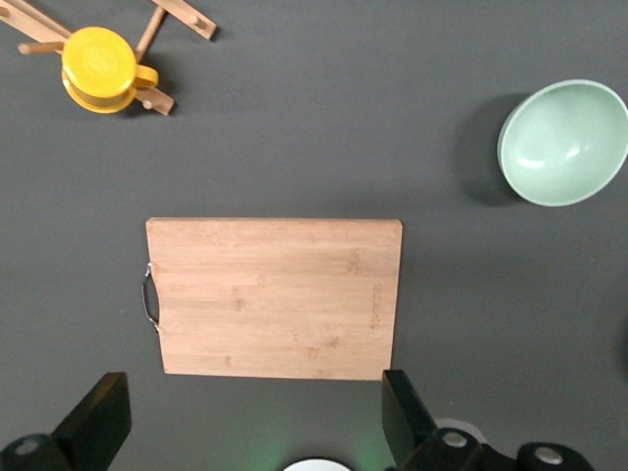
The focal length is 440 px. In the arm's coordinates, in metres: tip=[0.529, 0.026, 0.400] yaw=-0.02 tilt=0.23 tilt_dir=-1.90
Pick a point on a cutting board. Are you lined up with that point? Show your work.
Cutting board: pixel (266, 298)
Where the gripper would land: (298, 186)
Offset right in the picture: about -0.044 m
Offset up in the picture: about -0.151 m
Picture right, in the arm's axes = (cos(yaw), sin(yaw)) = (cos(-0.02), sin(-0.02)) = (1.000, -0.020)
Picture up, in the arm's axes = (-sin(yaw), cos(yaw)) = (0.020, 1.000)
Move = offset right * picture right + offset up * picture up = -0.044 * (1.000, -0.020) + (-0.151) * (0.020, 1.000) = (-0.047, -0.150) m
Target = tip + move = (0.529, 0.026) + (-0.047, -0.150) = (0.482, -0.124) m
Distance to move = sqrt((-0.047)^2 + (-0.150)^2) = 0.157 m
Lined up (within 0.02 m)? 0.157 >= 0.02, so no
